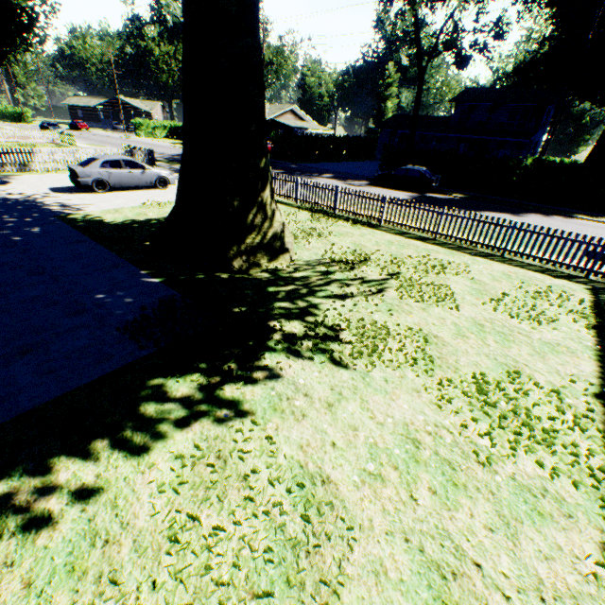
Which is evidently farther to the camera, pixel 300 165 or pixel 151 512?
pixel 300 165

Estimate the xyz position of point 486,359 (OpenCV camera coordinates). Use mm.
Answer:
(3519, 1094, 5789)

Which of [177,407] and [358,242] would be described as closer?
[177,407]

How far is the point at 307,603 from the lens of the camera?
2.62 m

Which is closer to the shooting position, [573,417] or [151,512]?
[151,512]

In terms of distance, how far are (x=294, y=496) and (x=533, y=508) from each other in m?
2.74

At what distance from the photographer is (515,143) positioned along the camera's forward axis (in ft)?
122

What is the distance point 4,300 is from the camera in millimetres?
6316

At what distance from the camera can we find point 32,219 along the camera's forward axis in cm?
1090

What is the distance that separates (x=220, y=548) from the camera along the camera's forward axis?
9.56 ft

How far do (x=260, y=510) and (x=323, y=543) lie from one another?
2.35ft

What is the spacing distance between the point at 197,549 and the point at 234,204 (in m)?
6.83

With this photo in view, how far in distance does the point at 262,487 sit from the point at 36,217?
13154 millimetres

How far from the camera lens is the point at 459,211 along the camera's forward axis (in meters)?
11.7

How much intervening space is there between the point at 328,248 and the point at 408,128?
42969 mm

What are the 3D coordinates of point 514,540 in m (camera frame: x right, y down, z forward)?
(2.22, 2.49, 3.16)

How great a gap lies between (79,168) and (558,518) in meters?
19.4

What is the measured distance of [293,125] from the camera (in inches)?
1802

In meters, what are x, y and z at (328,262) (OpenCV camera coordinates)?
(0.80, -1.24, 9.33)

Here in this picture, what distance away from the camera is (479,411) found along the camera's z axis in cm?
465

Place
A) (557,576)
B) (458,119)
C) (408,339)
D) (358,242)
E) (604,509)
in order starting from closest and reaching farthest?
(557,576) → (604,509) → (408,339) → (358,242) → (458,119)

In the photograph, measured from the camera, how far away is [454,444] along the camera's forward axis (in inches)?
162

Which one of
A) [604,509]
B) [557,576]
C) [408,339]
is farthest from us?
[408,339]
